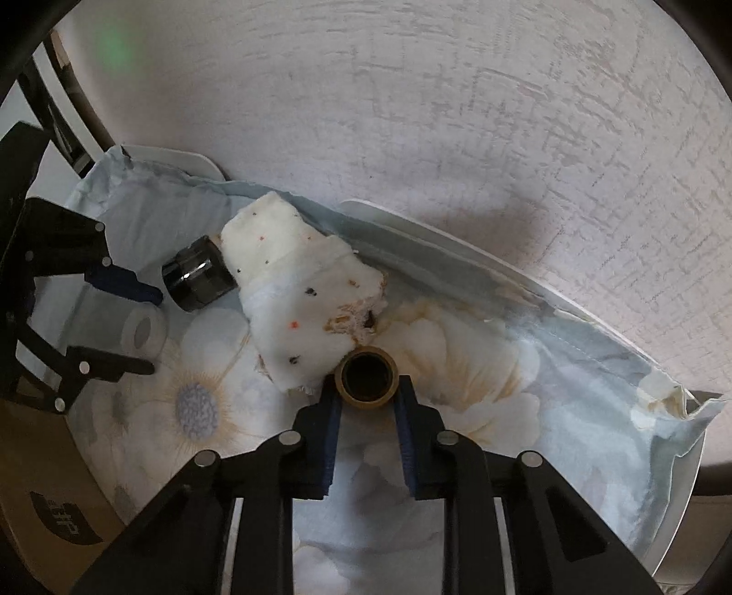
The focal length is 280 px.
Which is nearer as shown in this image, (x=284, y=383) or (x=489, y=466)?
(x=489, y=466)

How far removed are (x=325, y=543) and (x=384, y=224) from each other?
164mm

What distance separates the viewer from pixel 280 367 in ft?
0.355

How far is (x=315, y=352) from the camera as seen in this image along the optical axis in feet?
0.364

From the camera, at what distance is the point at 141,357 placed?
13.6 cm

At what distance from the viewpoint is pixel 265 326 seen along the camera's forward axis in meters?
0.110

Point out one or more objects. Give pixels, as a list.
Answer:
- small brown tape roll (366,399)

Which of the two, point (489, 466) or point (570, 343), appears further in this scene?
point (570, 343)

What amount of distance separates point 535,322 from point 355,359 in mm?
92

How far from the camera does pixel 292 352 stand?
109mm

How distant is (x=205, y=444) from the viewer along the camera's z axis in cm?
12.0

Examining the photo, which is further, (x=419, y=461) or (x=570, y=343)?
(x=570, y=343)

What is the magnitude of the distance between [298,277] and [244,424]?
0.078 meters

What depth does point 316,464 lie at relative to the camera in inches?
2.80

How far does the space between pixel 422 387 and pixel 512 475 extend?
0.209 ft

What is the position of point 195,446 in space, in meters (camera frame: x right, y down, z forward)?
(-0.091, 0.072, 0.119)

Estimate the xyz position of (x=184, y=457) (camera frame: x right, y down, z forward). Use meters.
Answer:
(-0.100, 0.080, 0.118)

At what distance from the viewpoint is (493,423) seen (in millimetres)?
115
